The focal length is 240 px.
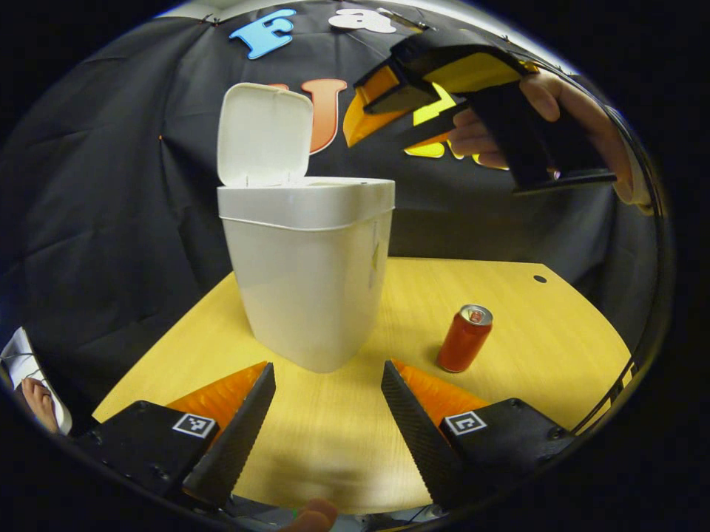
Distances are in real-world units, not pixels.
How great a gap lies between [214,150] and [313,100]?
321mm

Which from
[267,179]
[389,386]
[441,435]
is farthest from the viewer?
[267,179]

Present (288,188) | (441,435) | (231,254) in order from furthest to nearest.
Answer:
(231,254) > (288,188) > (441,435)

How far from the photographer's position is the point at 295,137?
0.343 meters

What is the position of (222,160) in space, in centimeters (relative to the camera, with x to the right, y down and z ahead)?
(-16.9, -16.0, 24.6)

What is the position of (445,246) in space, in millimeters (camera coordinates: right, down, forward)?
(283, -69, 697)

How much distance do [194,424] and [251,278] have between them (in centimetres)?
24.7

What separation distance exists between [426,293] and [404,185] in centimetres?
31.5

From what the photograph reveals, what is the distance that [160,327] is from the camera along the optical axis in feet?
1.914

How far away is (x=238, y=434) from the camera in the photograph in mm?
65

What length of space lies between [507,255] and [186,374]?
937 millimetres

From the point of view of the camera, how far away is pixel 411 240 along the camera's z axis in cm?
68.5

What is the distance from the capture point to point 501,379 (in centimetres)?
28.2

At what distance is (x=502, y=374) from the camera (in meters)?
0.292

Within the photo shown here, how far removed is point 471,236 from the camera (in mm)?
665

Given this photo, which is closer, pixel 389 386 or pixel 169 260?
pixel 389 386

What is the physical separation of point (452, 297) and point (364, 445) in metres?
0.418

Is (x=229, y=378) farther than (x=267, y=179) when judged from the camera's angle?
No

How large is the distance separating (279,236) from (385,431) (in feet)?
0.933

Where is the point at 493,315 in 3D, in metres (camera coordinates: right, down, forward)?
(0.308, 0.119, 0.447)

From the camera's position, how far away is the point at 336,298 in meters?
0.252

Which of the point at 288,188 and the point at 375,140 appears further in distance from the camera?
the point at 375,140

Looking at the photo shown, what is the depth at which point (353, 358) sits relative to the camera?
0.343 metres
